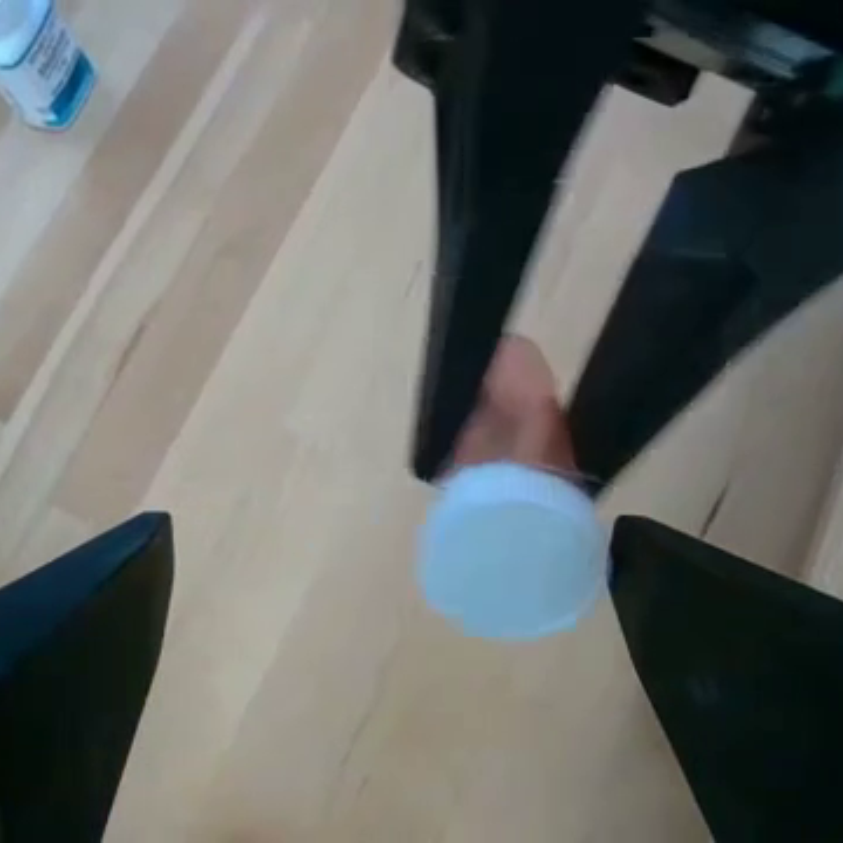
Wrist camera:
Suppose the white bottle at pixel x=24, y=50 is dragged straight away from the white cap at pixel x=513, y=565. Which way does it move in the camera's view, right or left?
Left.

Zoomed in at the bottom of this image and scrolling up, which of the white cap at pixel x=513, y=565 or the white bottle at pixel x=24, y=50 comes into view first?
The white cap.

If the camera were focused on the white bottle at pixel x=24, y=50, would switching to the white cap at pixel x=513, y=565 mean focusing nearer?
Yes.

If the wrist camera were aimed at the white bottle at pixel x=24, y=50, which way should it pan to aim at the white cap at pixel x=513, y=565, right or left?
Right.

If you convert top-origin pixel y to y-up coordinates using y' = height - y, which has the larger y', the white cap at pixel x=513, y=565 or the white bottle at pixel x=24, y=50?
The white bottle.

